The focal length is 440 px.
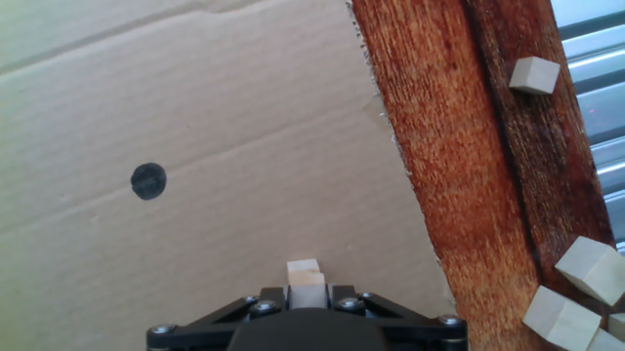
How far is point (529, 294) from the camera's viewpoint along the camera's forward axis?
12.66 inches

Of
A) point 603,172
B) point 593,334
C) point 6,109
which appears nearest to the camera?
point 6,109

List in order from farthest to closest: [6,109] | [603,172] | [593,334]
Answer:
[603,172] → [593,334] → [6,109]

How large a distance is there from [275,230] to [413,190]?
0.097 meters

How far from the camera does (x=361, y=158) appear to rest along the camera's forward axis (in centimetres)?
29.1

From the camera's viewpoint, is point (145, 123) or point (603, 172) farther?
point (603, 172)

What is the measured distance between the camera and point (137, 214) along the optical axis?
275mm

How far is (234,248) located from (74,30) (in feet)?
0.531

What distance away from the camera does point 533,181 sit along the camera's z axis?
31.4 cm

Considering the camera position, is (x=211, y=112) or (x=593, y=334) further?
(x=593, y=334)

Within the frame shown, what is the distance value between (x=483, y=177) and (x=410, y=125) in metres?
0.064

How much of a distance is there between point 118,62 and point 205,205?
0.329 ft

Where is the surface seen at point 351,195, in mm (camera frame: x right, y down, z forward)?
(24, 16, 292)

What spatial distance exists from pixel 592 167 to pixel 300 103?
216 millimetres

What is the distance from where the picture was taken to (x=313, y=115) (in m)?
0.284

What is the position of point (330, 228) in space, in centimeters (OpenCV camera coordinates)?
(1.0, 3.8, 29.2)

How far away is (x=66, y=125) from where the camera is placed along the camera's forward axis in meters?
0.266

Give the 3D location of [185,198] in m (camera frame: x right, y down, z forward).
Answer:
(-0.082, 0.017, 0.277)

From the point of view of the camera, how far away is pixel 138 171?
0.895ft

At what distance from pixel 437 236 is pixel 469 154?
6.1cm

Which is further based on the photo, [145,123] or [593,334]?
[593,334]

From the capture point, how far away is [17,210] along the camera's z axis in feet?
0.873

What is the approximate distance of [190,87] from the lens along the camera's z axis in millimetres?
272
